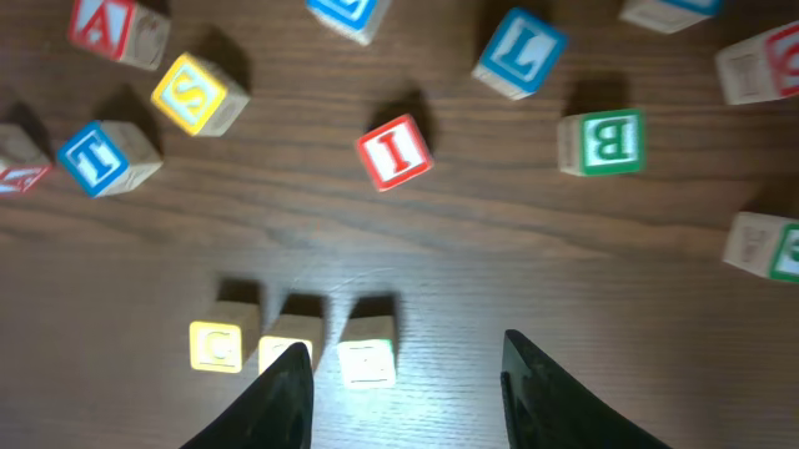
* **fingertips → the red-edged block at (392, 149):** 13.0 centimetres.
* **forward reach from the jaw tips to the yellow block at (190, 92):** 14.0 centimetres.
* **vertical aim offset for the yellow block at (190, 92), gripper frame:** Up 4.6 centimetres.
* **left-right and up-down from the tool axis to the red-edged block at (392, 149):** Left 0.2 centimetres; up 2.0 centimetres.
